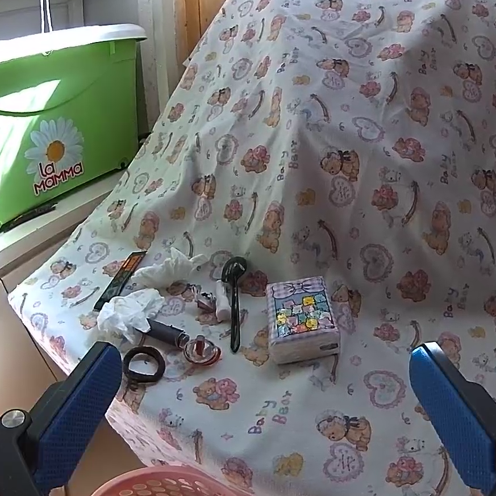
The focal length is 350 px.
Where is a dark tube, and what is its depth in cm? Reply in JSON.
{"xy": [168, 330], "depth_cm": 28.3}
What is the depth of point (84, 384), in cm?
8.0
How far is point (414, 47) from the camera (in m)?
0.323
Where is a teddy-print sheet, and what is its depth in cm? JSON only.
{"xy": [381, 180], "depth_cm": 30.5}
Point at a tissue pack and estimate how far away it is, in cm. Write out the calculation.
Pixel: (301, 319)
Endpoints: (268, 325), (333, 315)
Size in the image = sqrt((333 - 268)^2 + (325 - 315)^2) = 66 px
Physical size: about 5.1 cm
Depth = focal length * physical size / size in the image = 350 * 5.1 / 66 = 27.0 cm
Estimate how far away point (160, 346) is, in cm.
28.3
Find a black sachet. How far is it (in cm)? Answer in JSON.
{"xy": [120, 282], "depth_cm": 34.9}
